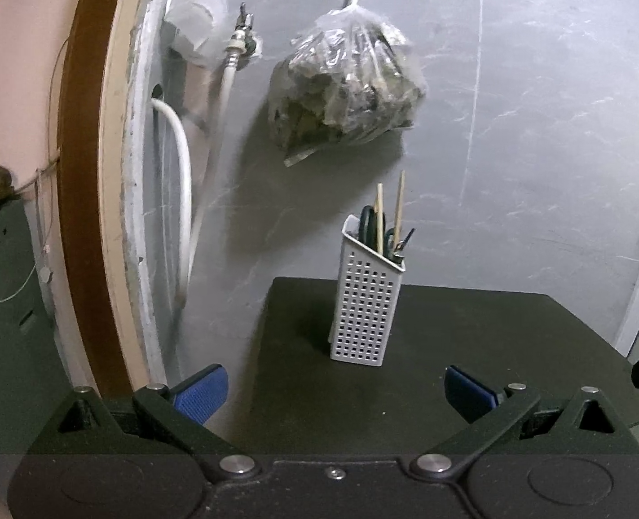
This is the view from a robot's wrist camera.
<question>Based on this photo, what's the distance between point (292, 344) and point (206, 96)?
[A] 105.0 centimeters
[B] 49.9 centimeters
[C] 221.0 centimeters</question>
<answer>B</answer>
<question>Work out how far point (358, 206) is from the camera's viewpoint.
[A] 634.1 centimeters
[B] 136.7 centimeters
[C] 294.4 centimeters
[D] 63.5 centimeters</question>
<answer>D</answer>
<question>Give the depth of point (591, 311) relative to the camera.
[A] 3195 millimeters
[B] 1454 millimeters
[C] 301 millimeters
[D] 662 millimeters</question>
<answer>D</answer>
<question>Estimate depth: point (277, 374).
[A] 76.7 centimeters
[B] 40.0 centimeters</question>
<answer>B</answer>
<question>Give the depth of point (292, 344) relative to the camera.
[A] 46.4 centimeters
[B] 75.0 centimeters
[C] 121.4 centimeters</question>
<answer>A</answer>
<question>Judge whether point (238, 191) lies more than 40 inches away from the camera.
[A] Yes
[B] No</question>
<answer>B</answer>
